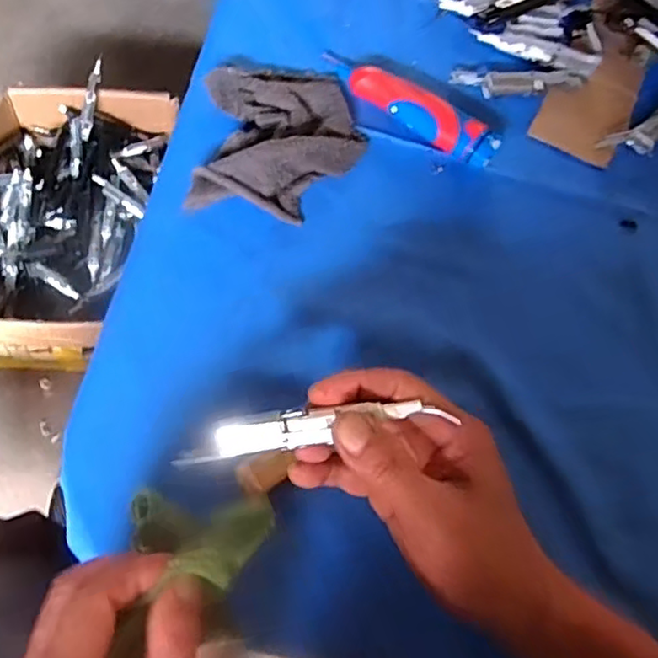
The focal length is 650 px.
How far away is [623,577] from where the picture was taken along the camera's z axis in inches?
16.70

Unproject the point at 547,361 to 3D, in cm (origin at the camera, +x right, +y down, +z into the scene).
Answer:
(14.1, 2.0, 47.1)

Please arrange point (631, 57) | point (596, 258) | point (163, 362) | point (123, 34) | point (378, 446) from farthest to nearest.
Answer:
point (123, 34), point (631, 57), point (596, 258), point (163, 362), point (378, 446)

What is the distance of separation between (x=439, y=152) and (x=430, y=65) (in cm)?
9.6

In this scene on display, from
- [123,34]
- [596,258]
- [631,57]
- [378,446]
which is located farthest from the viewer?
[123,34]

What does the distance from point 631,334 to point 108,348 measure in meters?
0.359

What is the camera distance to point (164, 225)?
46.4 centimetres

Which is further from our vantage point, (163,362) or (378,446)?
(163,362)

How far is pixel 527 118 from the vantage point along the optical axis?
56.3 centimetres

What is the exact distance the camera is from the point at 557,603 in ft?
1.075

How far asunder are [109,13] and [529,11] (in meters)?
1.005

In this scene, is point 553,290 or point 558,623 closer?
point 558,623

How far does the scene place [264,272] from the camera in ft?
1.518

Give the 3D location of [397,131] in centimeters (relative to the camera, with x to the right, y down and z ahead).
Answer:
(5.0, -15.9, 52.5)

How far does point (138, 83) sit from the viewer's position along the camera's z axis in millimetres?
1326

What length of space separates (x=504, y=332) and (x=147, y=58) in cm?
114.9

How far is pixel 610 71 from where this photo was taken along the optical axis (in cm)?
58.9

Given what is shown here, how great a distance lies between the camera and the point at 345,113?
0.513 m

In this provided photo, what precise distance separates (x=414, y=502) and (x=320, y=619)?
0.122 metres

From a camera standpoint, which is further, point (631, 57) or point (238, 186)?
point (631, 57)

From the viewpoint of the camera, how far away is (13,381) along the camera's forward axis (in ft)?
3.278

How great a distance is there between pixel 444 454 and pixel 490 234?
0.224 meters

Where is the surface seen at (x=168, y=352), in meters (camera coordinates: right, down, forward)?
(-0.110, 0.015, 0.425)
